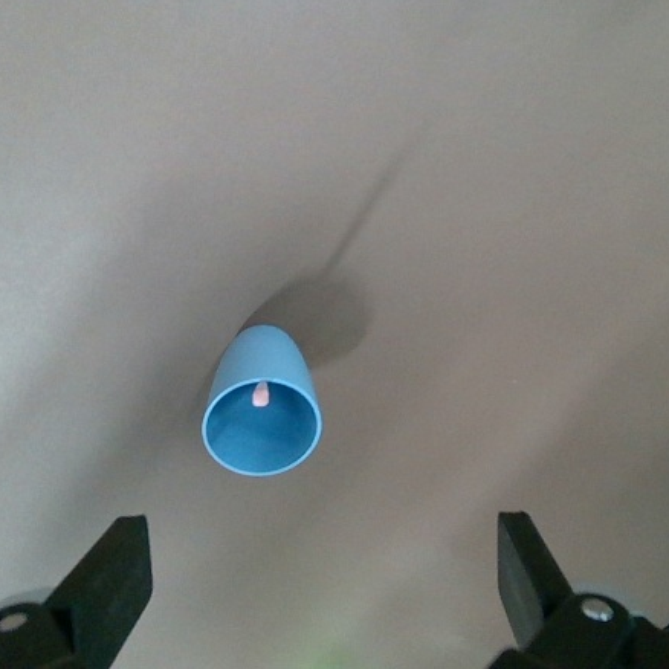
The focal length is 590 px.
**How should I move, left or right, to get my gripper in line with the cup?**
left

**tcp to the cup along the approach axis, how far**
11 inches

